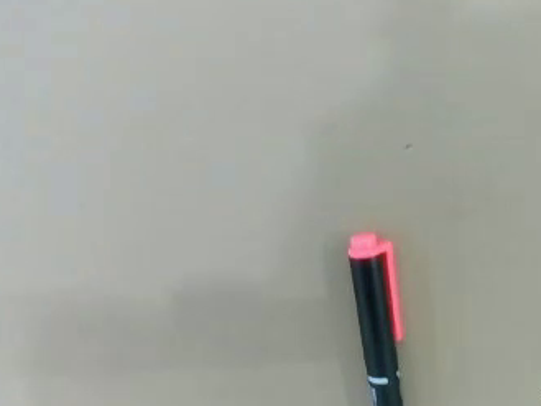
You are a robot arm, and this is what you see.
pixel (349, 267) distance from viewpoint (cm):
19.2
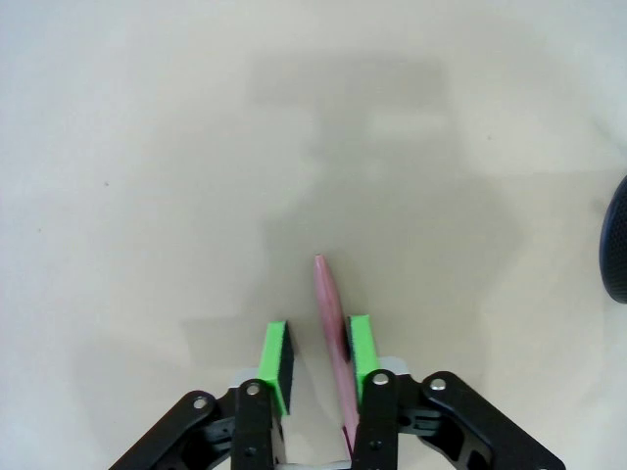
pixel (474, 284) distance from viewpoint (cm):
15.1
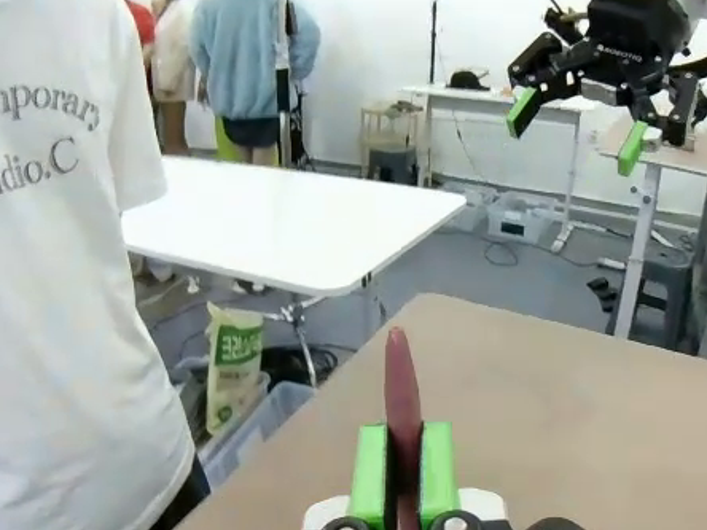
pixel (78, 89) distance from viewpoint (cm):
48.2
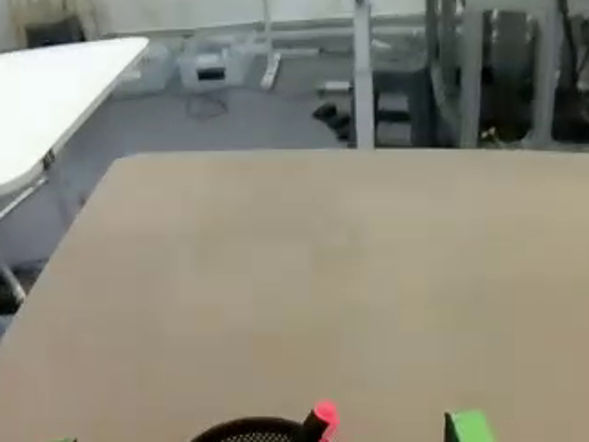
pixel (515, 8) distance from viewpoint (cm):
198.4
